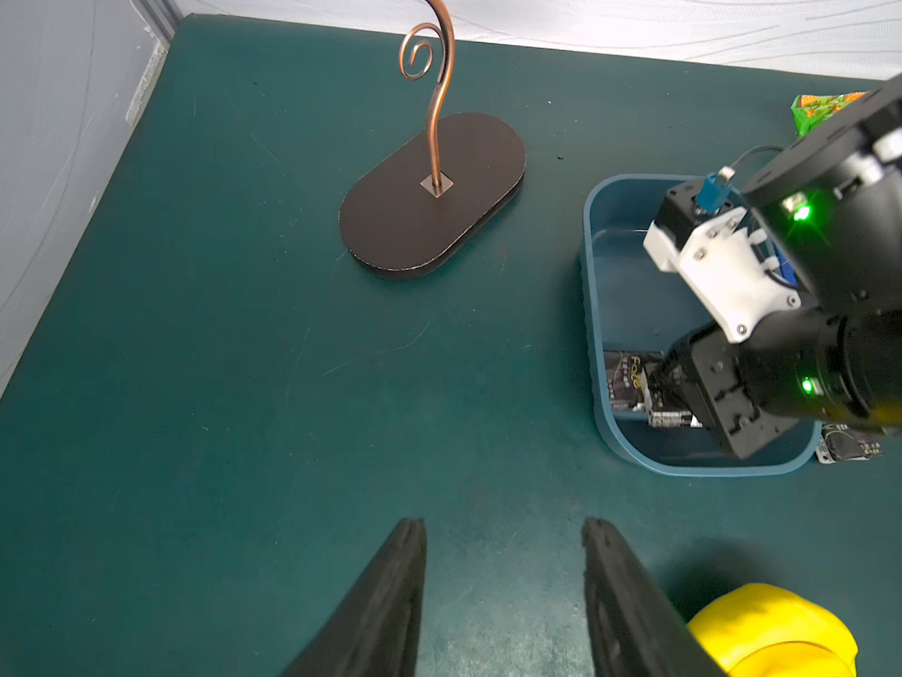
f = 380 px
the blue-grey storage box near <590, 264> lateral side ... right
camera depth of the blue-grey storage box near <590, 264> ... 12.0 inches
